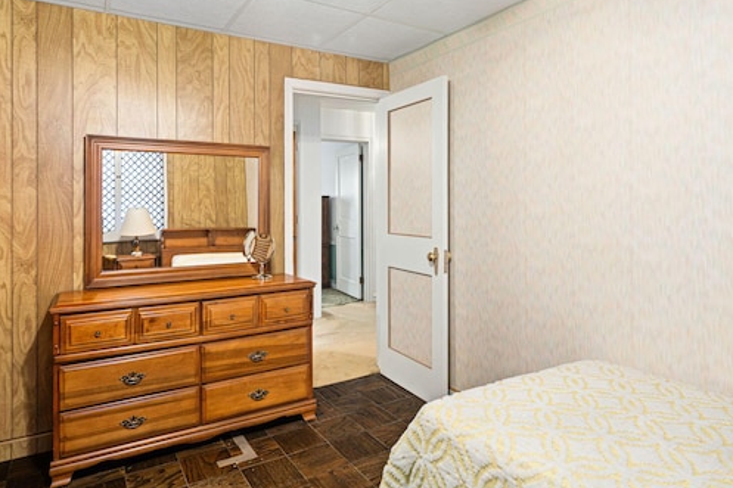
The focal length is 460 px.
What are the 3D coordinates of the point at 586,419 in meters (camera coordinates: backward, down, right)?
(-1.58, 0.58, 0.73)

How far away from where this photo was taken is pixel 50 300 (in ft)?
8.22

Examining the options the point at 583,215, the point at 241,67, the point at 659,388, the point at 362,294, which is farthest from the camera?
the point at 362,294

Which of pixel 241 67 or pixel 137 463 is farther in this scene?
pixel 241 67

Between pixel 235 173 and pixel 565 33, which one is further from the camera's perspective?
pixel 235 173

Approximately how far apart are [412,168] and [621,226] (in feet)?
4.87

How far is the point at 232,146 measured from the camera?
296cm

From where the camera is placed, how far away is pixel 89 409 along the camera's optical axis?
7.35ft

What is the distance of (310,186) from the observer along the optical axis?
537 cm

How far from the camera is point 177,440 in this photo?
2.45 meters

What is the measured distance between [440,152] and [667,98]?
4.22 feet

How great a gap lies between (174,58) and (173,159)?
2.05 ft

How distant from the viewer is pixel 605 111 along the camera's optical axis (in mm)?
2158

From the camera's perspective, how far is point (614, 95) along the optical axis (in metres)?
2.12

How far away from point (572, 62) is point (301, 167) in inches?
140

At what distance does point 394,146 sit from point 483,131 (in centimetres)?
80

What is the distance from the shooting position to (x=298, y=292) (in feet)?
9.32

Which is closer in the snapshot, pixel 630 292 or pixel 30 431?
pixel 630 292

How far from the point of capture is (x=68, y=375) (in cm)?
219

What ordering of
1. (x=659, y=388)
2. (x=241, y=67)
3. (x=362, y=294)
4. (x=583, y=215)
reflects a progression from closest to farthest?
(x=659, y=388)
(x=583, y=215)
(x=241, y=67)
(x=362, y=294)

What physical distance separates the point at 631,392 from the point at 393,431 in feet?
4.62

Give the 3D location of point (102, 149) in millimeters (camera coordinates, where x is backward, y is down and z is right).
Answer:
(-2570, -539, -1501)

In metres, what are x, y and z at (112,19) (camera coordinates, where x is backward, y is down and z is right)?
(-2.56, -1.29, -1.46)
